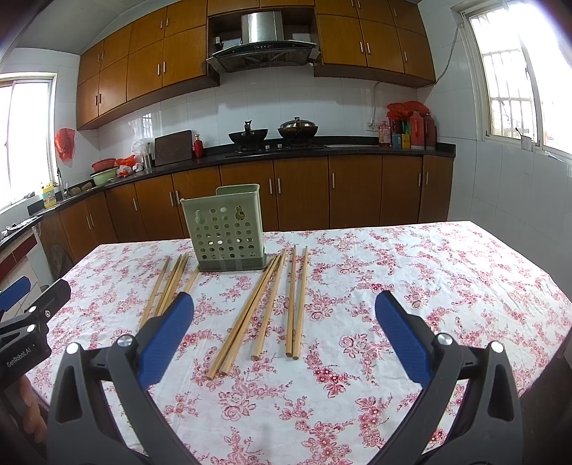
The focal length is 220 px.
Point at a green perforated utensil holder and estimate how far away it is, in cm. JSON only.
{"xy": [228, 229], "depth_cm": 35.5}
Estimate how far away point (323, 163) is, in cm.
142.7
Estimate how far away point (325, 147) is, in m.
1.55
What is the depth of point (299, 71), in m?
1.61
